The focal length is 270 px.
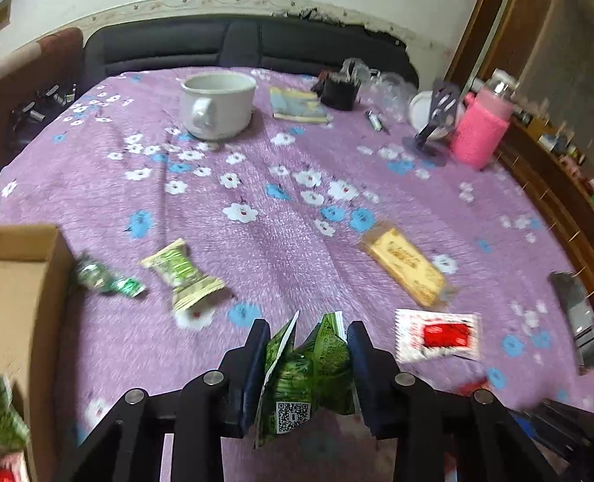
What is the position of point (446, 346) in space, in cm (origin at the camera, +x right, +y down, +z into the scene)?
(10.5, 7.3, 15.8)

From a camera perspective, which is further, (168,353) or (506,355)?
(506,355)

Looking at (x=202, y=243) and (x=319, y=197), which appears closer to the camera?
(x=202, y=243)

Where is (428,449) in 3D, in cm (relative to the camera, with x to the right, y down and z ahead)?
(3.0, 4.8, 4.3)

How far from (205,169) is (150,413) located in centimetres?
22.0

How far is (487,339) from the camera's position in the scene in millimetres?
179

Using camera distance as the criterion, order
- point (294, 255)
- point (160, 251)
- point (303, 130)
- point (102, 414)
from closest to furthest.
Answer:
1. point (102, 414)
2. point (160, 251)
3. point (294, 255)
4. point (303, 130)

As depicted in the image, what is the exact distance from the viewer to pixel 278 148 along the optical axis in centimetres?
27.6

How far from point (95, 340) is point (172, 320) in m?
0.057

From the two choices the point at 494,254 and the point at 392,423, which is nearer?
the point at 392,423

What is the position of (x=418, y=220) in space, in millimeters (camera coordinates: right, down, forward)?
(124, -22, 256)

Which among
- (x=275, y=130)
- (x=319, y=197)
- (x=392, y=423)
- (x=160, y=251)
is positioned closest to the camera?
(x=392, y=423)

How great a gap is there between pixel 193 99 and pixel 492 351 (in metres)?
0.367

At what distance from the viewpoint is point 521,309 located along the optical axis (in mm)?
208

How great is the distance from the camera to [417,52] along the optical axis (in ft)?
4.105

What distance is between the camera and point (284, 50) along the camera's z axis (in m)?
1.061

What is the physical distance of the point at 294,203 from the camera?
0.227 meters

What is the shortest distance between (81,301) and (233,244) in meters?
0.122

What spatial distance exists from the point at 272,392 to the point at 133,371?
9.5cm

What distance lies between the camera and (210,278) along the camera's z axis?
15.8 centimetres

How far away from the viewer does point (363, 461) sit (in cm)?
11.2

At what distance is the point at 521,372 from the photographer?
160mm

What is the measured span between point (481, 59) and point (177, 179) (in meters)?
1.654
